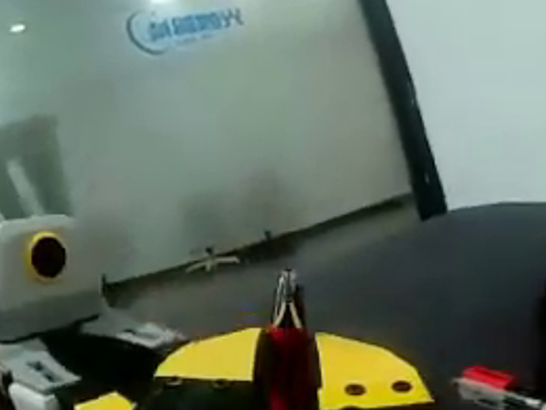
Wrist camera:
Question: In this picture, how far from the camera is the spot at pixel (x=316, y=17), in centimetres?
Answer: 92.7cm

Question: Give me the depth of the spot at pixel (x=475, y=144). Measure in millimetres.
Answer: 822mm

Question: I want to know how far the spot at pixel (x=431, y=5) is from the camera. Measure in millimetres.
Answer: 798mm

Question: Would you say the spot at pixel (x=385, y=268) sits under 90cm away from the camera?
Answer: yes

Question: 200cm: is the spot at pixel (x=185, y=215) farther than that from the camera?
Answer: no

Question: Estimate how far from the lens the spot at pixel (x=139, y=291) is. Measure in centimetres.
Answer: 85.9cm

